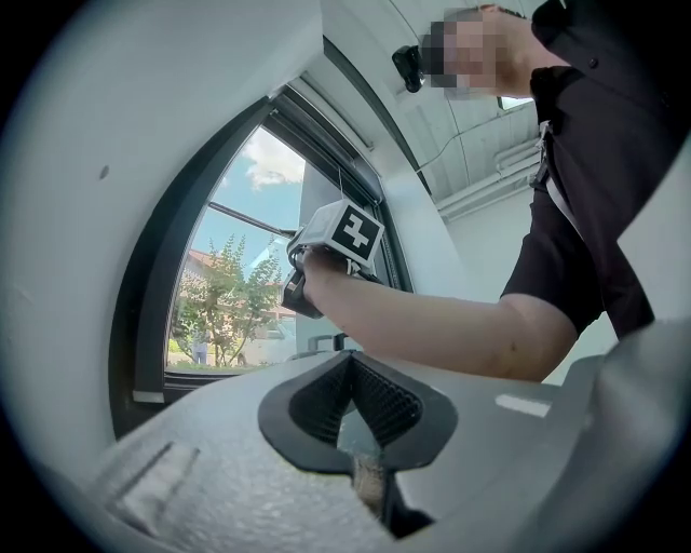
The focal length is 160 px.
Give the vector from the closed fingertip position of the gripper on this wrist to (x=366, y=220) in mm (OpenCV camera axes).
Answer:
(14, -117, 82)

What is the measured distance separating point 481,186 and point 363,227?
2.279 meters

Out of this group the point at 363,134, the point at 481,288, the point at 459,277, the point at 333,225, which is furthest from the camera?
the point at 481,288

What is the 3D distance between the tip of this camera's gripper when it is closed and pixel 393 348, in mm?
45

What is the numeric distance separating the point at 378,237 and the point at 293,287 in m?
0.142

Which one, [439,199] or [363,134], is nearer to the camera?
[363,134]

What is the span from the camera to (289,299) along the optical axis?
0.763ft

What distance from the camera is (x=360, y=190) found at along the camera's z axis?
0.742m

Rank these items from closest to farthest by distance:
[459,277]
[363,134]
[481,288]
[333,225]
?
[333,225], [459,277], [363,134], [481,288]

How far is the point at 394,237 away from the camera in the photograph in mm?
770

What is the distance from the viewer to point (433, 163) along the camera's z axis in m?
1.588

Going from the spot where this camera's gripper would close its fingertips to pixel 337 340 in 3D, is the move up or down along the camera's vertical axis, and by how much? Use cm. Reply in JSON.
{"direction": "down", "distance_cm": 10.1}

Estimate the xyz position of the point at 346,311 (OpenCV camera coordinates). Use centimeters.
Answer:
(-0.2, 4.1, 17.1)

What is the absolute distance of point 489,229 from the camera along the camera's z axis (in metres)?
1.716

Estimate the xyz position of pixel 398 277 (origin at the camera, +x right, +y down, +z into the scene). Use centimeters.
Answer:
(22.1, 1.7, 68.9)

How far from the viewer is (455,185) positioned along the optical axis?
1897mm

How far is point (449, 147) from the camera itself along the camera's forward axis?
1.386 meters

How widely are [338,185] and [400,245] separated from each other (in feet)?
1.352

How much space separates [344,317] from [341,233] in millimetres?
91

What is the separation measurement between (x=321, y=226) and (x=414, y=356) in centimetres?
16.8

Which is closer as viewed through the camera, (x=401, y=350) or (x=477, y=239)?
(x=401, y=350)

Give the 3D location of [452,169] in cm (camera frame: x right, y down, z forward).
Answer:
(133.1, -132.4, 165.3)

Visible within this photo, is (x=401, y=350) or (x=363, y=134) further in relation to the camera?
(x=363, y=134)

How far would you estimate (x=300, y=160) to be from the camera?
570mm

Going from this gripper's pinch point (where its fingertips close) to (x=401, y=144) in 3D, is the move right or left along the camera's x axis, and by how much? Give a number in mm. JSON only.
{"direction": "right", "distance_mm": 484}

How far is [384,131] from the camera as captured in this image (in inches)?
41.50

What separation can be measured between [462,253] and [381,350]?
7.609 feet
